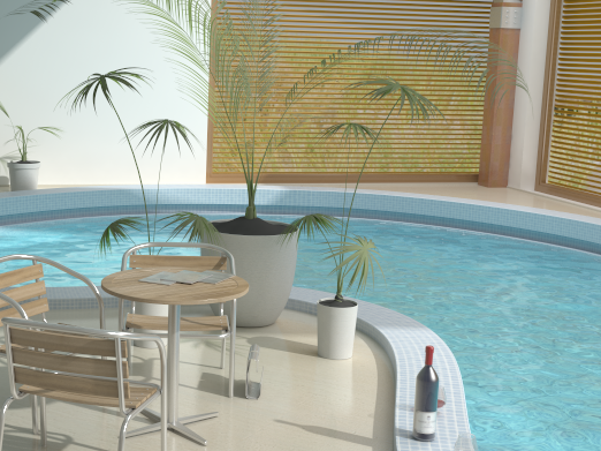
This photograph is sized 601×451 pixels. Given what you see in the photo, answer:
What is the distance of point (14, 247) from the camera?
10280mm

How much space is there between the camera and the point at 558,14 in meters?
14.0

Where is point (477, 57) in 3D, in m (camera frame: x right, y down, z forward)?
(2.54, -2.43, 15.14)

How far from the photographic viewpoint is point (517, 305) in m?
8.91

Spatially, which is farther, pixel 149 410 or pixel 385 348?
pixel 385 348

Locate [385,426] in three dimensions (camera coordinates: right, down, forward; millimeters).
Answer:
(414, 993, 5130)

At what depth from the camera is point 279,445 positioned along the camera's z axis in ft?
15.7

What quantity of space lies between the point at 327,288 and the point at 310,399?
3728 millimetres

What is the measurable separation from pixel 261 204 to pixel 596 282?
452cm

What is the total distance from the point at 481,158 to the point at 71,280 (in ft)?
24.9

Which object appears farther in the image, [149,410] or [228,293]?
[149,410]

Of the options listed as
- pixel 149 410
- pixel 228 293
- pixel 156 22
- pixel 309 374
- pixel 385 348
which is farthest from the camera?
pixel 156 22

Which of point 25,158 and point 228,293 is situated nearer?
point 228,293

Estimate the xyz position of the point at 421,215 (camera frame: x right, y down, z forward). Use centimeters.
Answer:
(149, -13, 1290)

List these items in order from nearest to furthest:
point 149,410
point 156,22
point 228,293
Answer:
point 228,293 < point 149,410 < point 156,22

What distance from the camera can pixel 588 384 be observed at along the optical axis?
6.84 metres

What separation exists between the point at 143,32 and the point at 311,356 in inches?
309

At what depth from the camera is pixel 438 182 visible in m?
14.9

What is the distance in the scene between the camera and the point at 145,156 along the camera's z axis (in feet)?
43.7

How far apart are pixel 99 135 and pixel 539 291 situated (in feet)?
20.3

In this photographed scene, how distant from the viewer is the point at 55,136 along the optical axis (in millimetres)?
12879

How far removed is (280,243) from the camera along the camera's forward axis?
20.4 feet

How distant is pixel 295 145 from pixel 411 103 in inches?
615
